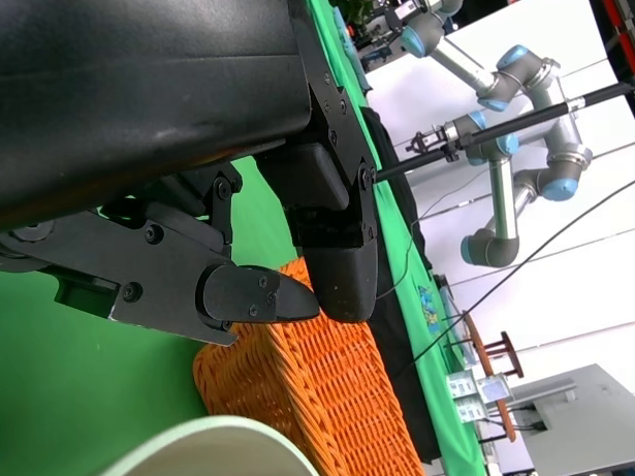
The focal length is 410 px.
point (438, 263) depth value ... 2.0 metres
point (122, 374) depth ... 0.2 metres
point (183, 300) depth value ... 0.1 metres
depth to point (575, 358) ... 1.9 metres
